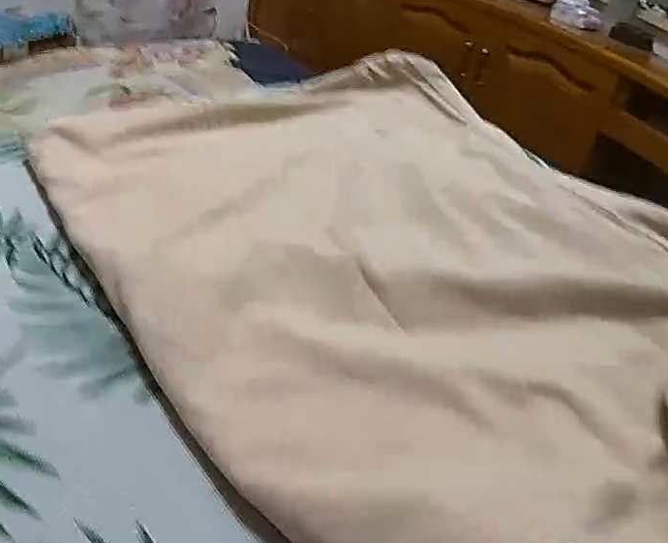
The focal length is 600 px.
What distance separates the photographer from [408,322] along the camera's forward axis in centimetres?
22.0

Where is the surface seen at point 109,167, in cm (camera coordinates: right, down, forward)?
(-11.6, -5.9, 30.0)

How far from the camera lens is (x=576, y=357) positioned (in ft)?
0.695

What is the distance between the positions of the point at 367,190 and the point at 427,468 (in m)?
0.162

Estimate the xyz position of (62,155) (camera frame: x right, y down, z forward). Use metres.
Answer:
(-0.146, -0.070, 0.303)

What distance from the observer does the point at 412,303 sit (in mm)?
226

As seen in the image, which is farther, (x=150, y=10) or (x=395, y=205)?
(x=150, y=10)

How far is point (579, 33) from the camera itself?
1318 mm

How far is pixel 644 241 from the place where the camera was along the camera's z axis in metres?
0.275

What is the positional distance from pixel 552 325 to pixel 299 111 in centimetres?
22.0

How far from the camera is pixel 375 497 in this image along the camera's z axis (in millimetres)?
153

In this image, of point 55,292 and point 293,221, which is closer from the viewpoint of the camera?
point 55,292

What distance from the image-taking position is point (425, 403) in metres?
0.187

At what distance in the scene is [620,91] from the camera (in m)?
1.203

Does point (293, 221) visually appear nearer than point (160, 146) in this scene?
Yes

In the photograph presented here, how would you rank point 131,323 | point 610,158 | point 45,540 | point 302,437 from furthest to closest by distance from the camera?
point 610,158, point 131,323, point 302,437, point 45,540

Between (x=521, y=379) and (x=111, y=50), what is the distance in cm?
143.1

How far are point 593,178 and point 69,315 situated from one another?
4.473 feet

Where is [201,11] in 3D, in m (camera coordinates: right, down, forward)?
(-0.474, -0.977, 2.033)

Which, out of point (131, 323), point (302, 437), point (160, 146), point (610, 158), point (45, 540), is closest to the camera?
point (45, 540)

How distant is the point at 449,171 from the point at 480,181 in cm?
1.8

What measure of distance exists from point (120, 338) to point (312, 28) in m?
1.942

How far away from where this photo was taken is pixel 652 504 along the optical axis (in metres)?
0.169
